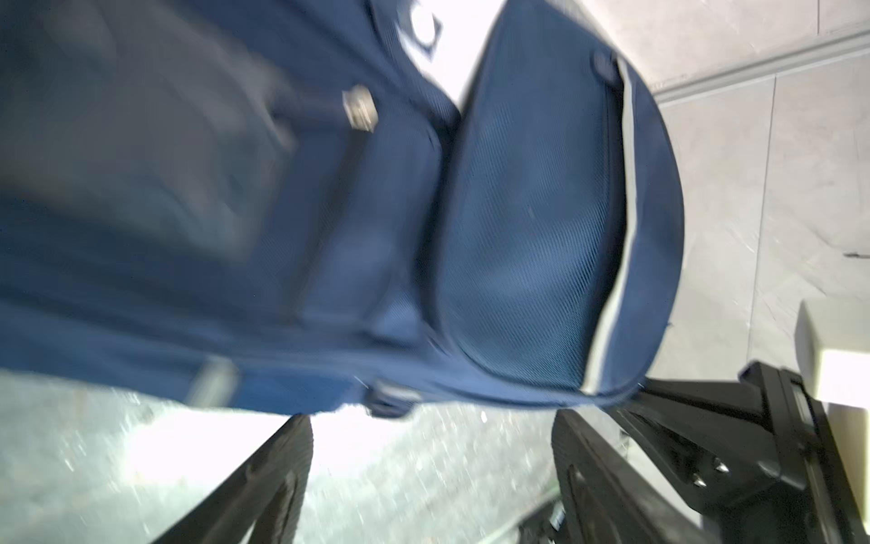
Input: You're trying to reach the navy backpack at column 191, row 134. Move left or right? Tell me briefly.
Output: From what I can see, left.
Input: Give the along-axis distance from the fingertip plane to the navy backpack. (in cm) Tell me briefly.
Output: Roughly 8.1 centimetres.
Input: For the hand to aim right at the navy backpack, up or down according to its camera? Answer in a sentence.
Output: It's up.
